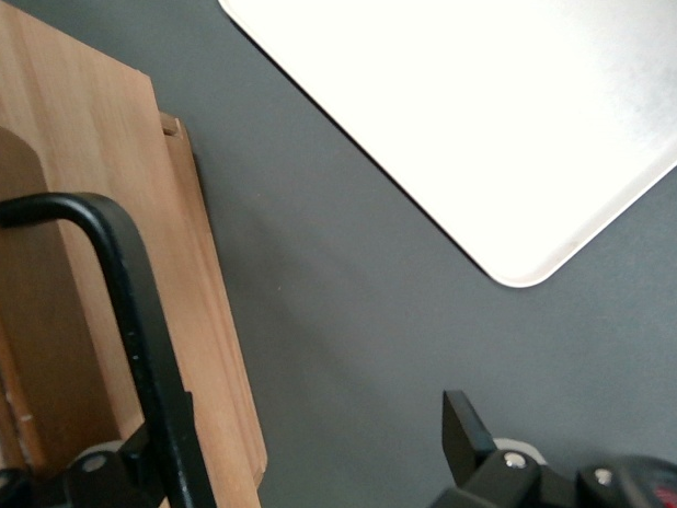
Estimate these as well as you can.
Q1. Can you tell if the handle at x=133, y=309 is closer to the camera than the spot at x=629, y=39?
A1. Yes.

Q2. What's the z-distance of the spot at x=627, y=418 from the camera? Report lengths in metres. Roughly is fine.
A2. 0.38 metres.

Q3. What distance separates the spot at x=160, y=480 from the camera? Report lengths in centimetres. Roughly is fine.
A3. 11 centimetres.

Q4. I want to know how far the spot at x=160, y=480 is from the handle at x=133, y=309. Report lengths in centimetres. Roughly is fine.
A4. 5 centimetres.

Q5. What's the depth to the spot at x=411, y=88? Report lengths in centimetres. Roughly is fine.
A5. 35 centimetres.

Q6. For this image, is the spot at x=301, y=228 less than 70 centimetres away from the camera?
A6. Yes.

